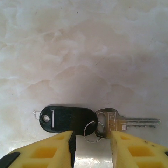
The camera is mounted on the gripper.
Prompt: What forward advance puts the fingertips level with the keys at <102, 119> (mm)? Reply in plain English.
Response: Depth-wise, along the approach, the keys at <102, 119> lies in front of the fingers by 21 millimeters.

Prompt: Sideways adjustment for the keys at <102, 119> (mm)? Reply in plain English.
Response: Taken left-right from the claw, the keys at <102, 119> is located 8 millimeters right.

